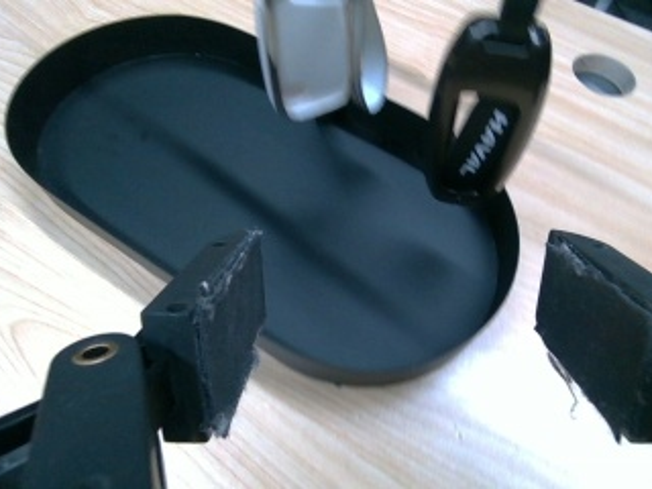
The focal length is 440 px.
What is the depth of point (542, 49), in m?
0.167
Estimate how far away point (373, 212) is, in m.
0.255
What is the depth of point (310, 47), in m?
0.203
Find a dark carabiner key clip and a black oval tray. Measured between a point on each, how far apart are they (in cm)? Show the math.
Dark carabiner key clip: at (500, 56), depth ~ 16.8 cm
Black oval tray: at (149, 135), depth ~ 27.1 cm
Offset across the image ~ 18.4 cm
Depth offset = 27.1 - 16.8 = 10.3 cm
Total distance = sqrt(offset across the image**2 + depth offset**2) = sqrt(18.4**2 + 10.3**2) = 21.1 cm
